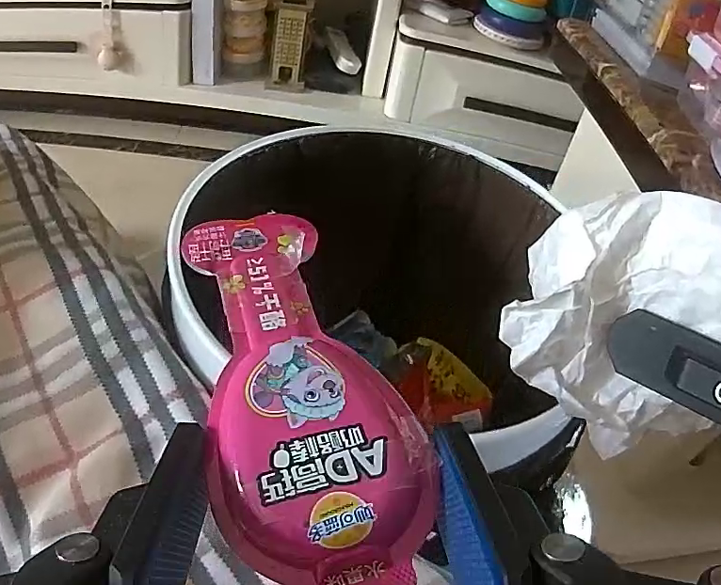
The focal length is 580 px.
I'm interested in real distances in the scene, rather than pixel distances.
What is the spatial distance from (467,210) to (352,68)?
98.5cm

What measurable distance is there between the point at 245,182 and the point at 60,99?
1.131 meters

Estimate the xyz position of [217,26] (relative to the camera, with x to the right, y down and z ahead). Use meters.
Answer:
(-0.278, -0.531, 1.084)

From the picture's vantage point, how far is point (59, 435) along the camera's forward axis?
0.184 m

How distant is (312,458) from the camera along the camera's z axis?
0.338 ft

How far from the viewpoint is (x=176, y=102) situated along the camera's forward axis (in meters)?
1.182

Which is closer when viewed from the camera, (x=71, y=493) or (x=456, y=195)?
(x=71, y=493)

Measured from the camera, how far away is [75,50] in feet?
3.555

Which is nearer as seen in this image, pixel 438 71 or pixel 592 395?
pixel 592 395

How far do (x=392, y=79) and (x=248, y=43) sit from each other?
30.4 cm

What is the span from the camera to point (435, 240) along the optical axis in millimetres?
362

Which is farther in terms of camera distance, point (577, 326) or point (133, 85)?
point (133, 85)

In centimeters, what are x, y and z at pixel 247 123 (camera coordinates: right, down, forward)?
(-24.0, -36.2, 123.1)

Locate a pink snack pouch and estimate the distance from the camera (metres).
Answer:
[304,409], 0.109 metres

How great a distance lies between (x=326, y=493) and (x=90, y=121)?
131.6 centimetres

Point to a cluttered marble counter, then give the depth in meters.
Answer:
(655, 106), 0.605 meters

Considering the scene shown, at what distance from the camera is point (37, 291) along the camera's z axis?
0.732ft

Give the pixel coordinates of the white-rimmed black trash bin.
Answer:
(210, 371)

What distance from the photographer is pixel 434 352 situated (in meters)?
0.349

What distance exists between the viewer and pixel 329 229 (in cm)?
36.9
